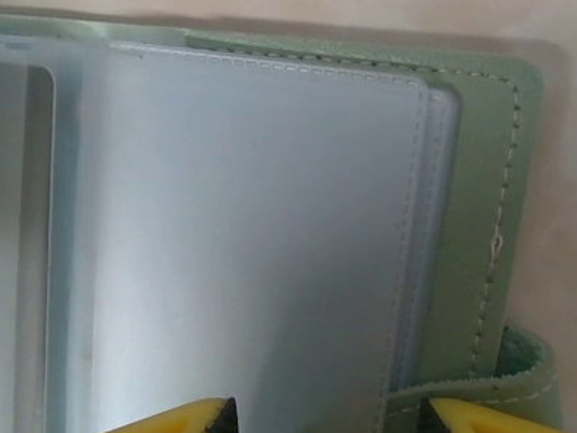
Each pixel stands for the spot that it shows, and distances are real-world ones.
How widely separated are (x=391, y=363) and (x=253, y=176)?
37mm

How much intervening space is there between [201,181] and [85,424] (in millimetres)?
54

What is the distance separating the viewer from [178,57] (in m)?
0.097

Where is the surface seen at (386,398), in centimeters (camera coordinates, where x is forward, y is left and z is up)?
(9.2, -1.6, -2.9)

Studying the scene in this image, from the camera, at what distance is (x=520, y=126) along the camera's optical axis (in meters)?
0.085

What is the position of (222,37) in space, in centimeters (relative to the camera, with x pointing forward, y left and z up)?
(9.9, 1.1, 3.1)

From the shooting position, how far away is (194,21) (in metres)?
0.103

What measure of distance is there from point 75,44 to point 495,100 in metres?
0.072

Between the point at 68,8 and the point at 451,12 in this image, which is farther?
the point at 68,8

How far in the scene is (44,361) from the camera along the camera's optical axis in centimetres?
11.4

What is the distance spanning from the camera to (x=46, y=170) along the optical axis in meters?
0.107

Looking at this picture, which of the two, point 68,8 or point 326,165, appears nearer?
point 326,165

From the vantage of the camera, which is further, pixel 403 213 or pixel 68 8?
pixel 68 8

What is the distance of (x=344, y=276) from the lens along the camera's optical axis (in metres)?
0.091

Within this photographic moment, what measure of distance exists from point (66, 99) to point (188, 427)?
61mm

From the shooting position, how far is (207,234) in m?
0.098

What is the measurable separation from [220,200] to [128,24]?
0.039 meters

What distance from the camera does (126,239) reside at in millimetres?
104

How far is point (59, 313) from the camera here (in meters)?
0.111

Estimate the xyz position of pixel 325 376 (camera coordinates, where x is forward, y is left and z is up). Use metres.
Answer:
(0.094, -0.006, -0.026)

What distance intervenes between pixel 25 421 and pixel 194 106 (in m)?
0.072
